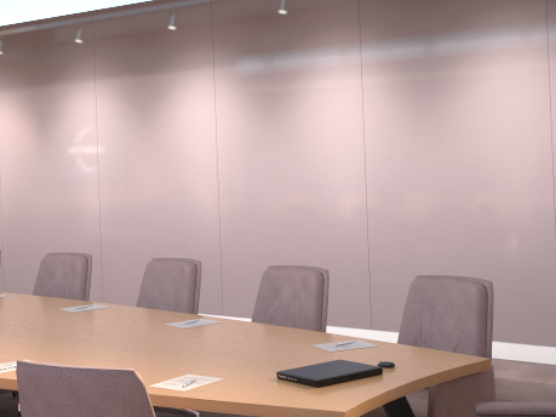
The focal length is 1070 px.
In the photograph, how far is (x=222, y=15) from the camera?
31.0 feet

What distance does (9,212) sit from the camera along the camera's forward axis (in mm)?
11428

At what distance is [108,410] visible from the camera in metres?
3.21

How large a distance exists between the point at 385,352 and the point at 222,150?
17.5 ft

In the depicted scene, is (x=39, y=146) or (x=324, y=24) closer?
(x=324, y=24)

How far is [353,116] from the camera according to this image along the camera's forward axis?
28.5ft

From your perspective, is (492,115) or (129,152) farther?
(129,152)

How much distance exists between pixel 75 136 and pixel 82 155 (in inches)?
8.7

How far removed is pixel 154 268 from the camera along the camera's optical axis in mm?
6482

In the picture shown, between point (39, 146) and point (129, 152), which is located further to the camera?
point (39, 146)

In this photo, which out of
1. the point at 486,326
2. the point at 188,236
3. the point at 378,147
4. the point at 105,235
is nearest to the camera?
the point at 486,326

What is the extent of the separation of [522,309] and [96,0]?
5.49 meters

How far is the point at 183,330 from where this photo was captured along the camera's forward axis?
5.08 meters

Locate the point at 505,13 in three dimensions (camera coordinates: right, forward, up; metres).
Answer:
(1.65, 7.84, 1.41)

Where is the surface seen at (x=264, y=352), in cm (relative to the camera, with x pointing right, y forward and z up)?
(-6, 448, -59)

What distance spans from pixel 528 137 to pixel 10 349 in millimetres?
4447

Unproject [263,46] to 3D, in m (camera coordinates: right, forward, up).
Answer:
(-0.13, 9.20, 1.39)

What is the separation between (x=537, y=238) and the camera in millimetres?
7823

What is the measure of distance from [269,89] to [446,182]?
6.04 feet

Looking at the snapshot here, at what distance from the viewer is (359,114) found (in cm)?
865

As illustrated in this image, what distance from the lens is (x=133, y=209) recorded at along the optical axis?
10.3 meters

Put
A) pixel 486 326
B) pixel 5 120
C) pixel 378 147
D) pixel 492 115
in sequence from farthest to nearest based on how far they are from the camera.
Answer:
pixel 5 120, pixel 378 147, pixel 492 115, pixel 486 326

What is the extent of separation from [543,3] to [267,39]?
8.12 feet
